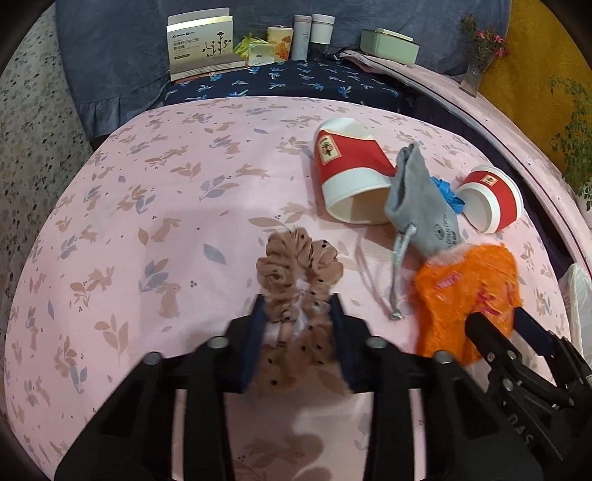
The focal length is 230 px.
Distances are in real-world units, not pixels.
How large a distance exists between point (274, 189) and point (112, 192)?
0.17 m

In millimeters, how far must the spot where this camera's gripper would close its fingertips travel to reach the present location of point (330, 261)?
30

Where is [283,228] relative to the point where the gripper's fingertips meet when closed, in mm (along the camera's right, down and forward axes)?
(-9, -43, 21)

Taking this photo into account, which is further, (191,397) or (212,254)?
(212,254)

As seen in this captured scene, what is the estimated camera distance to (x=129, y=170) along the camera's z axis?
0.625 feet

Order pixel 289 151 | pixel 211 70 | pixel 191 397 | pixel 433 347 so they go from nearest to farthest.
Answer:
1. pixel 191 397
2. pixel 433 347
3. pixel 289 151
4. pixel 211 70

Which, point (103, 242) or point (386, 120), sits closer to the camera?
point (103, 242)

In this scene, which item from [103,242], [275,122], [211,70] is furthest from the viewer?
[211,70]

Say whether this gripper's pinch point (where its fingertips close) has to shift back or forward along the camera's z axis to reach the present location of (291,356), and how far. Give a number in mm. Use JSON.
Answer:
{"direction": "back", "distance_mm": 27}

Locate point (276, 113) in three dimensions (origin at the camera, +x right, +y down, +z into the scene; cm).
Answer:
(-2.6, -15.9, 25.4)

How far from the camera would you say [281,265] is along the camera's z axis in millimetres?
130

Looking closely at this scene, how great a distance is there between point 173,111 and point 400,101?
616mm

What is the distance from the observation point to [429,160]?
0.762ft

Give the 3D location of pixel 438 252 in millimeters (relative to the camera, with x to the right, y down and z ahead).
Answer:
(96, 9, 133)

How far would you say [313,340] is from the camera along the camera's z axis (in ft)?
0.36

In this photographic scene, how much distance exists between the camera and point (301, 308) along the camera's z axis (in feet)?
0.40

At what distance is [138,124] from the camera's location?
26.0 cm

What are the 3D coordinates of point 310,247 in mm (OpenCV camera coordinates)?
(8, 4, 136)

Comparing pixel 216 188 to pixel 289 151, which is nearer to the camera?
pixel 216 188

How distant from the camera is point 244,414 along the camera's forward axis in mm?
87

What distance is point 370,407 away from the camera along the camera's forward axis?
0.09 meters

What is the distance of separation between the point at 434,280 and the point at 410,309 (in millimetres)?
24

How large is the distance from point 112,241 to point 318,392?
18.1cm

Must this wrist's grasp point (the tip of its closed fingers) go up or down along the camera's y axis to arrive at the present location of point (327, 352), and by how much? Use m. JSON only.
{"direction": "down", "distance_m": 0.022}

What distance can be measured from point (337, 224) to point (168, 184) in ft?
0.48

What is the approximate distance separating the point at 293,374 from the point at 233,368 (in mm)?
44

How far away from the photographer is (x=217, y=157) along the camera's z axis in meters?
0.20
